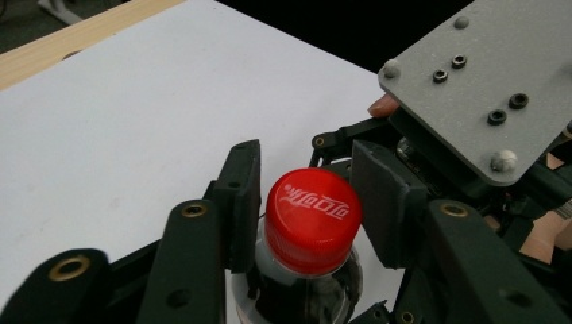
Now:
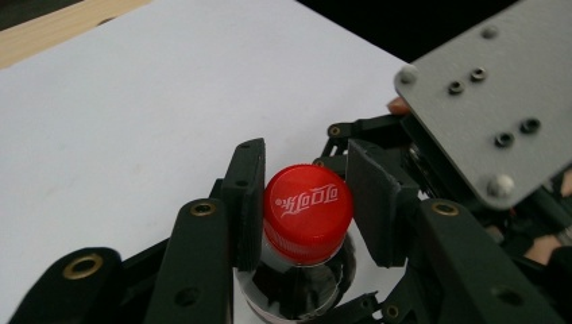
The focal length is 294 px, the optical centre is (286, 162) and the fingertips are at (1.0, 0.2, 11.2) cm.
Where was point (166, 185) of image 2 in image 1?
[147, 218]
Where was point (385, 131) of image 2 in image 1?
[370, 135]
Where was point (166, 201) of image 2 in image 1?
[148, 234]
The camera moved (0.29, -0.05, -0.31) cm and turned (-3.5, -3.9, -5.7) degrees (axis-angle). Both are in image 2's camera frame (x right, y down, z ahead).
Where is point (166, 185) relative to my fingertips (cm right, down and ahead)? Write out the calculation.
Match in image 1: (147, 218)
Lens distortion: small
With the camera's turn undone = (147, 218) rotated by (3.5, 3.9, 5.7) degrees = (168, 186)
Parallax in x = 168 - 166 = 2 px, too small to triangulate
Estimated depth ≈ 29.7 cm
Right of the camera = (x - centre x) * depth / focal length = (166 - 286) * 29.7 / 294 = -12.1 cm
Down from the camera = (y - centre y) * depth / focal length = (185 - 162) * 29.7 / 294 = 2.3 cm
Offset = (right, down, depth) - fingertips = (-12.1, 2.3, 29.7) - (1.0, 0.2, 11.2) = (-13.1, 2.1, 18.5) cm
Between the fingers? no
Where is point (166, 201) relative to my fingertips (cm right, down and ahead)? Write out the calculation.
Match in image 1: (148, 234)
Lens distortion: small
With the camera's turn undone = (148, 234) rotated by (3.5, 3.9, 5.7) degrees = (168, 201)
Parallax in x = 168 - 166 = 2 px, too small to triangulate
Estimated depth ≈ 28.8 cm
Right of the camera = (x - centre x) * depth / focal length = (166 - 286) * 28.8 / 294 = -11.8 cm
Down from the camera = (y - centre y) * depth / focal length = (201 - 162) * 28.8 / 294 = 3.8 cm
Offset = (right, down, depth) - fingertips = (-11.8, 3.8, 28.8) - (1.0, 0.2, 11.2) = (-12.8, 3.6, 17.6) cm
Between the fingers? no
